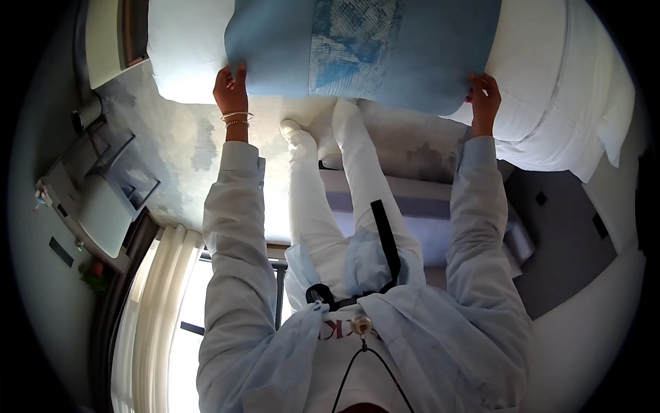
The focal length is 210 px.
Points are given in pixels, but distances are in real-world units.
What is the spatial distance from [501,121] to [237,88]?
63.3 centimetres

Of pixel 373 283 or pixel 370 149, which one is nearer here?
pixel 373 283

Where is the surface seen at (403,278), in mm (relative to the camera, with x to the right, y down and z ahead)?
(152, 160, 408)

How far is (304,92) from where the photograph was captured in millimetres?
394

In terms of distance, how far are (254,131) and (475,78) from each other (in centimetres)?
114.0

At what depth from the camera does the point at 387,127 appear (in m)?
1.071

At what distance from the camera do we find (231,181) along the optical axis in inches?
11.75

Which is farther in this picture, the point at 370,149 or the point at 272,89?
the point at 370,149

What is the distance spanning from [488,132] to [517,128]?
275mm

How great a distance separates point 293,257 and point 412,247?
1.009 ft

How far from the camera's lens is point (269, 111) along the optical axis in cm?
100.6

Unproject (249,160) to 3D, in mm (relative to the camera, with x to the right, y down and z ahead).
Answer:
(-138, -70, 330)

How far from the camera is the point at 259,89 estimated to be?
380 millimetres

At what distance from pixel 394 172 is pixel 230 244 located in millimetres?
1199

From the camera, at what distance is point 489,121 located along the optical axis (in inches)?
11.23

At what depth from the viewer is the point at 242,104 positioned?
0.313 metres

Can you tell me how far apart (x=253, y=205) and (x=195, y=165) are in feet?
4.054

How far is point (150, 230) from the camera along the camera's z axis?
5.766 ft

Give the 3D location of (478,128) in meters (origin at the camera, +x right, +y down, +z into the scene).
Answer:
(0.264, -0.134, 0.293)

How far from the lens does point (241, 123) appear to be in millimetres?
319
